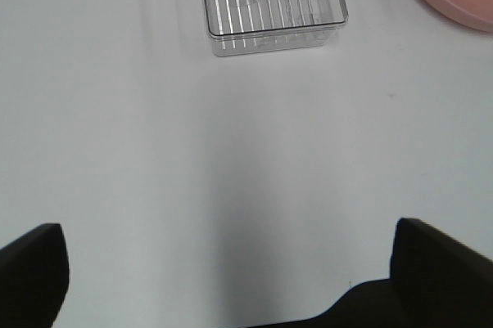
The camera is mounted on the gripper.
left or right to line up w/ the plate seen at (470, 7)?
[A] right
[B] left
[A]
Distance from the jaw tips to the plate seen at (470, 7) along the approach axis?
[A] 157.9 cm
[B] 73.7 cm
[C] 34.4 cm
[C]
